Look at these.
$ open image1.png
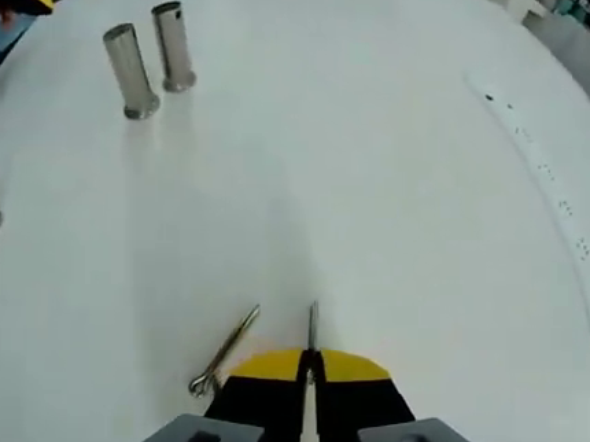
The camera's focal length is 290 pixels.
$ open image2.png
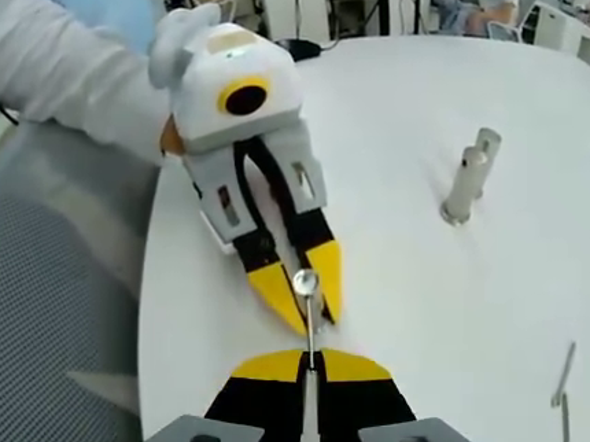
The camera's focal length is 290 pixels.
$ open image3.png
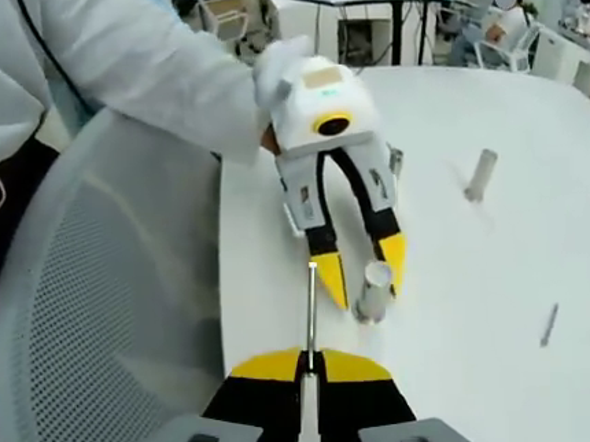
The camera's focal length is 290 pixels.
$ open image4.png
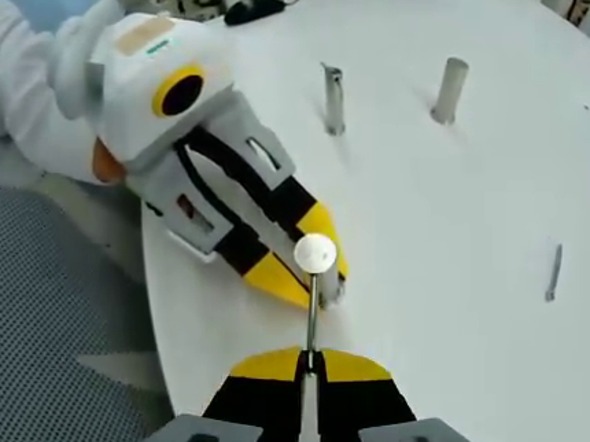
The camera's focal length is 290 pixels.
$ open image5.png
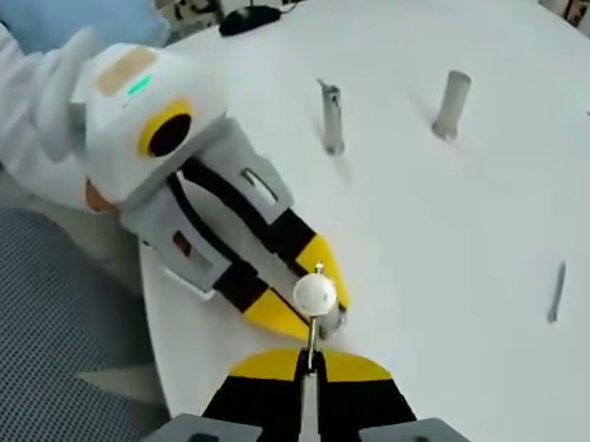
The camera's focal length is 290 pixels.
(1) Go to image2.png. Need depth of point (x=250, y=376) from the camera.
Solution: That's 0.080m.
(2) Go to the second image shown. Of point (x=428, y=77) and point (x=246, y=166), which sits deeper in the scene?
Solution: My answer is point (x=428, y=77).
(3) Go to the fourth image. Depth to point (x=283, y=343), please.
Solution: 0.170m, roughly.
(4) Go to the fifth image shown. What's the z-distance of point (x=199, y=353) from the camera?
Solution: About 0.176m.
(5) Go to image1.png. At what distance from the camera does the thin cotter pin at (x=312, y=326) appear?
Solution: Its depth is about 0.129m.
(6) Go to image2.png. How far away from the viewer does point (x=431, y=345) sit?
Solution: Maybe 0.158m.
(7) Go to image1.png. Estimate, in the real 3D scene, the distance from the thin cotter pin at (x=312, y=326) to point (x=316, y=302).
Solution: About 0.012m, straight-line.
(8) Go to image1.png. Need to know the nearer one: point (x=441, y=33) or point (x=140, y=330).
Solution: The closer one is point (x=140, y=330).
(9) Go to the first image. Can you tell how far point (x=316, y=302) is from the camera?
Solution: 0.135m.
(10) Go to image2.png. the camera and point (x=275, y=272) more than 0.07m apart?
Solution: yes
